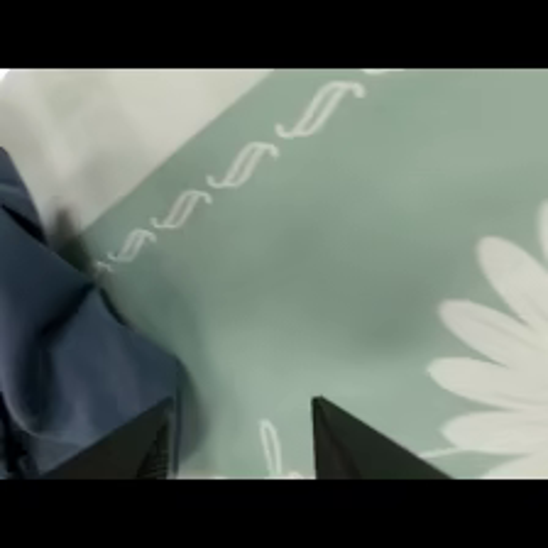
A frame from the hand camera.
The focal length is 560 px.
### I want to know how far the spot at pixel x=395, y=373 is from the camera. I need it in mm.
around 195 millimetres

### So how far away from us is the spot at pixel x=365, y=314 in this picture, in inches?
around 7.6 inches

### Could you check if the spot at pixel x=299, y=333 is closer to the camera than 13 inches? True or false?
true

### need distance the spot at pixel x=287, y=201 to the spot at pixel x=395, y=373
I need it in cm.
around 7.2 centimetres

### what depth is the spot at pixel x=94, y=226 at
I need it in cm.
around 26.7 centimetres

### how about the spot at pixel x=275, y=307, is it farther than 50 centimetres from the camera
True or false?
false

